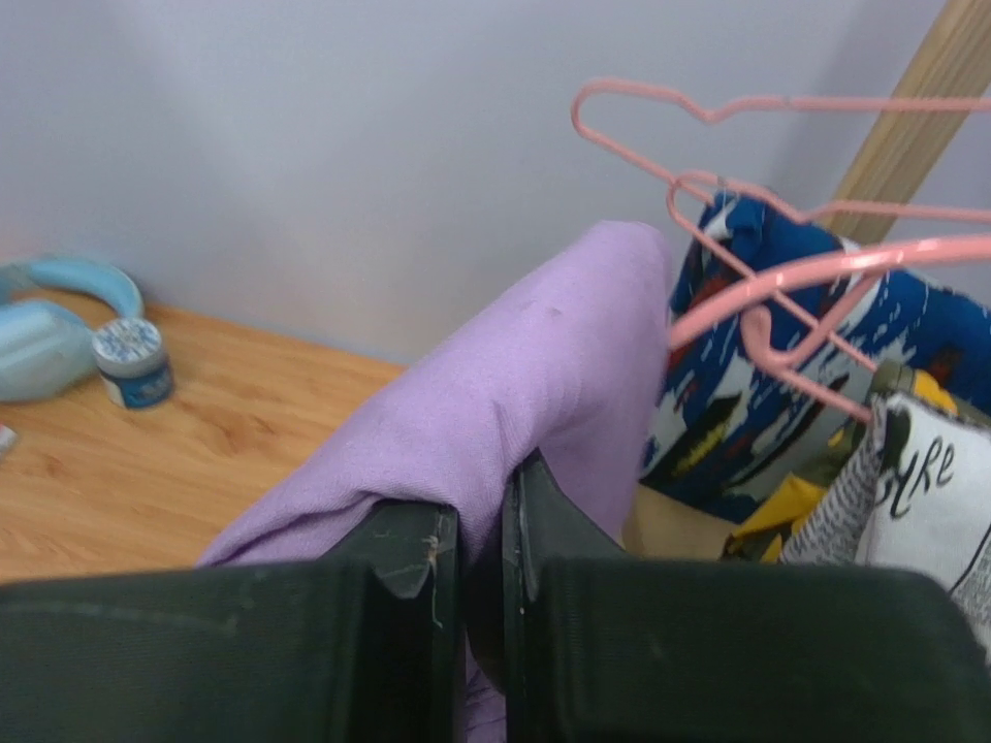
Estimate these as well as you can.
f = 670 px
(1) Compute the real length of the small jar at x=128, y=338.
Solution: approx. 92 mm
